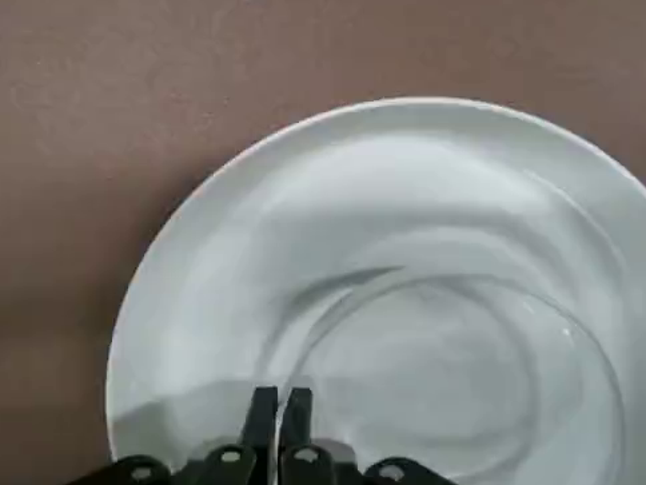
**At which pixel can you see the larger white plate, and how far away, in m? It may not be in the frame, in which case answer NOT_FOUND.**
(190, 307), 0.163 metres

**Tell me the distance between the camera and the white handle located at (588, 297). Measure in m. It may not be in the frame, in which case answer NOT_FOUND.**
NOT_FOUND

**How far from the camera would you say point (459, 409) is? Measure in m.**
Approximately 0.174 metres.

